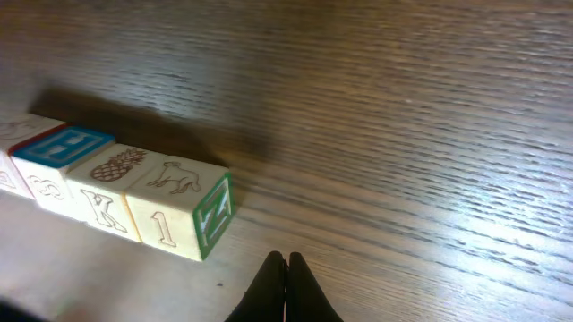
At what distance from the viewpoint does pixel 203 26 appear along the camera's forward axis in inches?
3.75

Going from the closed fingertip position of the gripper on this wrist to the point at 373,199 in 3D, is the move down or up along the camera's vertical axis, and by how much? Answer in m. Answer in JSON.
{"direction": "up", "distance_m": 0.020}

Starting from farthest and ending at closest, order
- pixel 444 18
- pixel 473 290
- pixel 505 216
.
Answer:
pixel 473 290, pixel 505 216, pixel 444 18

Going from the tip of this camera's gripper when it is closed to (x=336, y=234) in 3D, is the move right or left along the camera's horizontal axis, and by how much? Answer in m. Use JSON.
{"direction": "right", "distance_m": 0.023}

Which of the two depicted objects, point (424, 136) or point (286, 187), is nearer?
point (424, 136)

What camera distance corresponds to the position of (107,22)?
107 millimetres

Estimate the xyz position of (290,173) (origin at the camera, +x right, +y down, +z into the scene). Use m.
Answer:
(0.003, 0.006, 0.115)

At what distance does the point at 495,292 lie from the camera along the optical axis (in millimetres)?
112

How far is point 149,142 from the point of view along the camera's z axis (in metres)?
0.133

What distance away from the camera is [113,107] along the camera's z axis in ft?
0.424

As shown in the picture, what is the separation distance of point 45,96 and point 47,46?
0.096ft

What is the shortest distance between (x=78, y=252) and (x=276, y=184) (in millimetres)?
202

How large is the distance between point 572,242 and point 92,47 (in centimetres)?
18.4

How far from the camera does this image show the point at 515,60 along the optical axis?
73 mm

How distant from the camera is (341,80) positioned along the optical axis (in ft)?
0.294

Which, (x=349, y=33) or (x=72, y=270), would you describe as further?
(x=72, y=270)

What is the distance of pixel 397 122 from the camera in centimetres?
9.1

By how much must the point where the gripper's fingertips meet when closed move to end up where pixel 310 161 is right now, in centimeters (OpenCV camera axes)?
(1.0, -3.4, 1.4)

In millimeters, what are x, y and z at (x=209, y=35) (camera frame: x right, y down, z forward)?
(-25, -41, 96)

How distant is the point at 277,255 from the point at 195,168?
55 millimetres

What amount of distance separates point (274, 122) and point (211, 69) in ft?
0.095

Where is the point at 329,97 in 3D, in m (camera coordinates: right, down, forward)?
(0.015, -0.020, 0.094)

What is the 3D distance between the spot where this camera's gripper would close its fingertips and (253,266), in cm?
6.8

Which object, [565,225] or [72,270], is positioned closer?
[565,225]

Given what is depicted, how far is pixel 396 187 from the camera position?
0.337ft

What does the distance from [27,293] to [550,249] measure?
0.474 m

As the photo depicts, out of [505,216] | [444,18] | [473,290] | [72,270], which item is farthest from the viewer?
[72,270]
